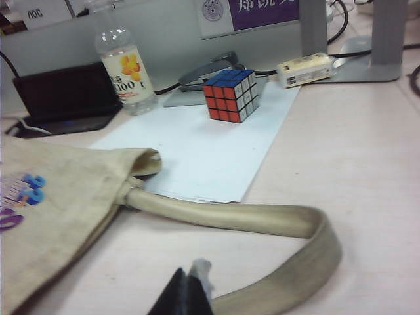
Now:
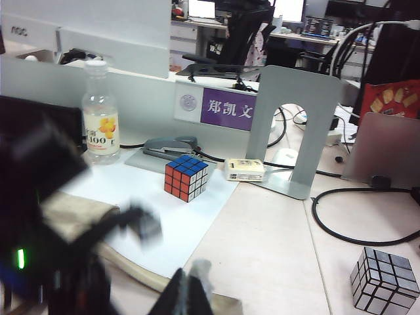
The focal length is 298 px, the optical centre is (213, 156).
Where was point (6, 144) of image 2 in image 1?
moved
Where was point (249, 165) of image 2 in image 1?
[308, 60]
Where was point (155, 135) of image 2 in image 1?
[189, 68]
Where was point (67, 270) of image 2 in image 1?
moved
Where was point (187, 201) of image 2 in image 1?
[239, 121]
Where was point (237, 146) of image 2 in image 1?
[289, 49]
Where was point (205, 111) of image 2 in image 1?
[235, 13]
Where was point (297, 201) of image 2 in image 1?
[387, 84]
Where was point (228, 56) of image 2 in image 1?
out of view
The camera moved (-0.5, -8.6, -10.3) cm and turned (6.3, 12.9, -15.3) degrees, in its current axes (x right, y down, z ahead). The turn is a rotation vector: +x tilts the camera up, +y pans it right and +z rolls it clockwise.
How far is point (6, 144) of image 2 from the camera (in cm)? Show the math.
In image 1: it moved, so can't triangulate
Estimated depth ≈ 21.5 cm
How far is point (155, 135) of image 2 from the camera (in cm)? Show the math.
In image 1: (189, 68)
Lens distortion: small
With the camera's turn undone = (189, 68) rotated by (-6.3, -12.9, 15.3) degrees = (142, 88)
Parallax in y = 88 − 135 = -47 px
Pixels from centre = 88 − 156 = -68 px
Depth = (focal length × move down − pixels from centre × move ahead) / parallax = (298 × (-8.6) − (-68) × (-10.3)) / (-47) = (-2562.8 − 700.4) / (-47) = -3263.2 / (-47) = 69.4 cm
